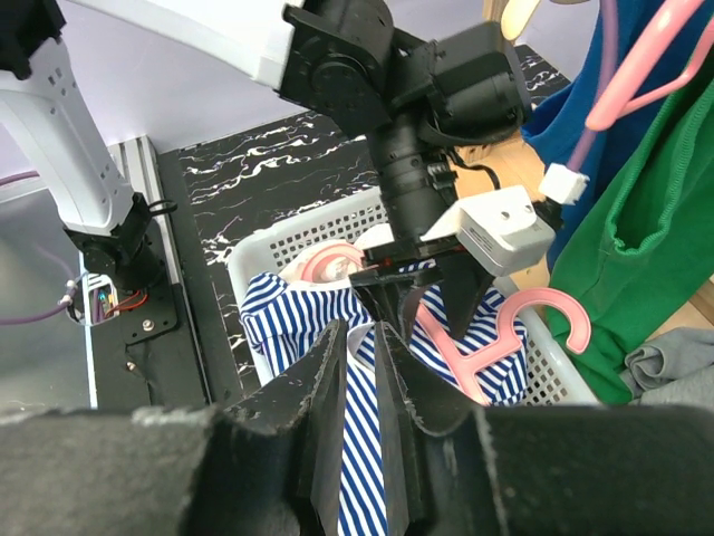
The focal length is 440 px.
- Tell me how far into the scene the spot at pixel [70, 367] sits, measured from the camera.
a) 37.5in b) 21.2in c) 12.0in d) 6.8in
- b)
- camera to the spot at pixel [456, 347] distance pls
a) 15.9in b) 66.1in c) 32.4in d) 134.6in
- a)
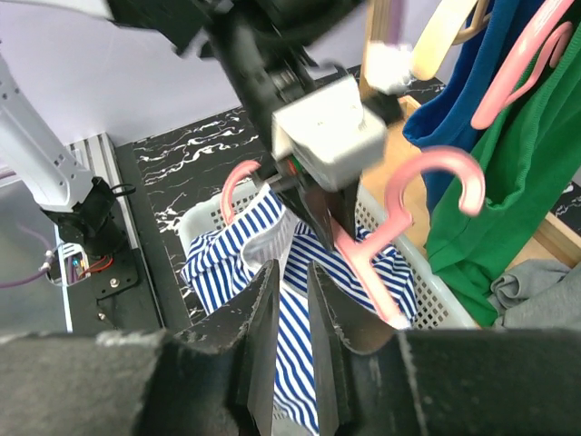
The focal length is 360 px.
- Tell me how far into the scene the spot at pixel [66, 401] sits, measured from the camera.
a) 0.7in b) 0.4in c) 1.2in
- c)
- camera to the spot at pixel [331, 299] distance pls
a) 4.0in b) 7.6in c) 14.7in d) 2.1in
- a)
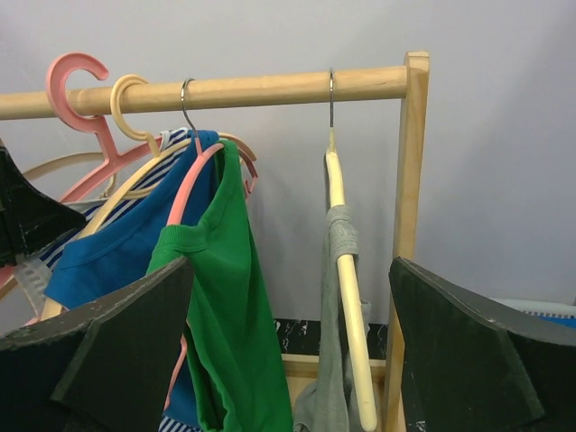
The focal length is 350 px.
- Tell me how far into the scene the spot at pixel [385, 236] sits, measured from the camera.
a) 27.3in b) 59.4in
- a)
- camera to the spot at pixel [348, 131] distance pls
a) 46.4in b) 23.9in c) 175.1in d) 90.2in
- b)
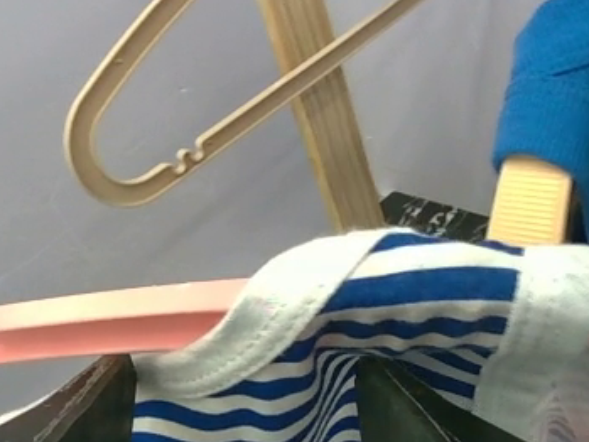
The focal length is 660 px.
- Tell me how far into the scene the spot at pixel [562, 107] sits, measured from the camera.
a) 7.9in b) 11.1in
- a)
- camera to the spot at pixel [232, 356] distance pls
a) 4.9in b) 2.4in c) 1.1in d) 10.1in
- a)
